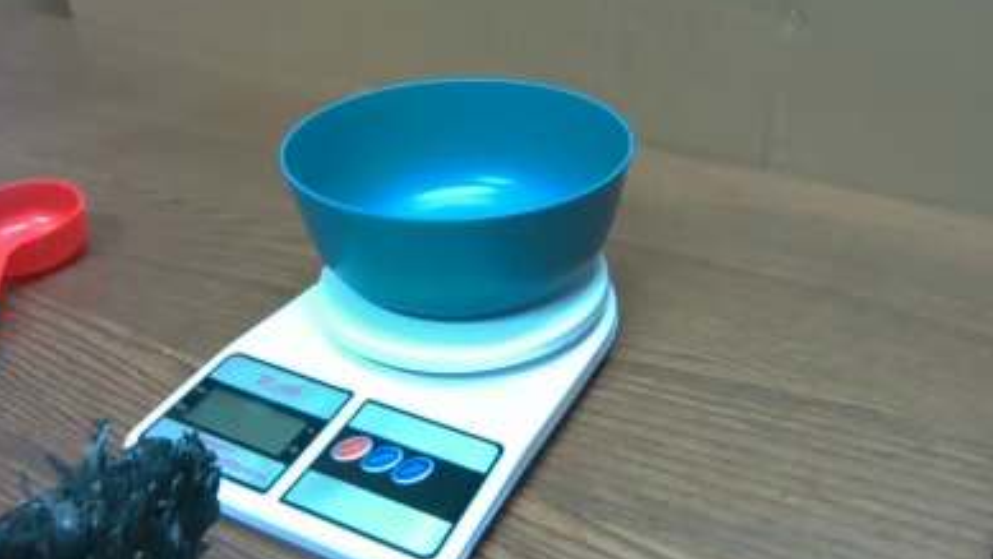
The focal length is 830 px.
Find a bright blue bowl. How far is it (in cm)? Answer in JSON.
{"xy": [455, 172], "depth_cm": 47.8}
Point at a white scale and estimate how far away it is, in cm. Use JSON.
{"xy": [376, 414], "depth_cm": 34.2}
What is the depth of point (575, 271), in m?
0.384
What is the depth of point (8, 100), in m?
0.700
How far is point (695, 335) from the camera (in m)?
0.440
